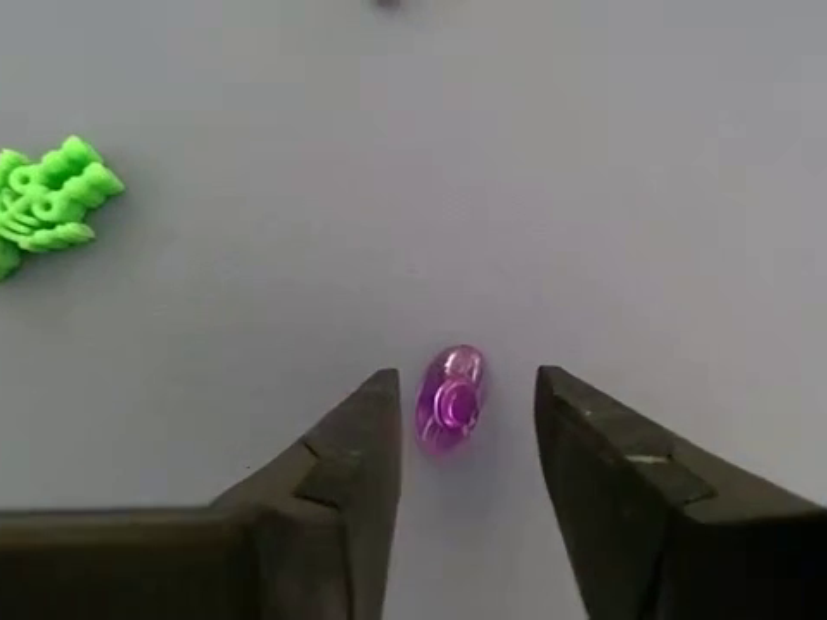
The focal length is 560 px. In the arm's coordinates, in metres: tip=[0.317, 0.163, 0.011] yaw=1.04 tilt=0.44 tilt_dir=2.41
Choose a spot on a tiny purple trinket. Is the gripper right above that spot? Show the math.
Tiny purple trinket: at (450, 400)
Where the gripper would land: (457, 398)
Error right in the picture ≈ -0.002 m
Error up in the picture ≈ 0.000 m
Picture right, in the arm's axes = (cos(yaw), sin(yaw)) = (cos(1.04), sin(1.04)) = (0.506, 0.862)
Picture up, in the arm's axes = (-sin(yaw), cos(yaw)) = (-0.862, 0.506)
Move = error right × picture right + error up × picture up = -0.002 × (0.506, 0.862) + 0.000 × (-0.862, 0.506) = (-0.001, -0.002) m
Goal = tip + move = (0.317, 0.163) + (-0.001, -0.002) = (0.316, 0.161) m
Distance to move = √((-0.001)² + (-0.002)²) = 0.002 m
Lined up (within 0.02 m)? 0.002 < 0.02, so yes
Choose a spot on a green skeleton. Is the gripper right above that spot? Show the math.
Green skeleton: at (19, 210)
Where the gripper would land: (457, 398)
Error right in the picture ≈ -0.086 m
Error up in the picture ≈ 0.036 m
Picture right, in the arm's axes = (cos(yaw), sin(yaw)) = (cos(1.04), sin(1.04)) = (0.506, 0.862)
Picture up, in the arm's axes = (-sin(yaw), cos(yaw)) = (-0.862, 0.506)
Move = error right × picture right + error up × picture up = -0.086 × (0.506, 0.862) + 0.036 × (-0.862, 0.506) = (-0.075, -0.056) m
Goal = tip + move = (0.317, 0.163) + (-0.075, -0.056) = (0.242, 0.107) m
Distance to move = √((-0.075)² + (-0.056)²) = 0.094 m
Lined up (within 0.02 m)? 0.094 ≥ 0.02, so no
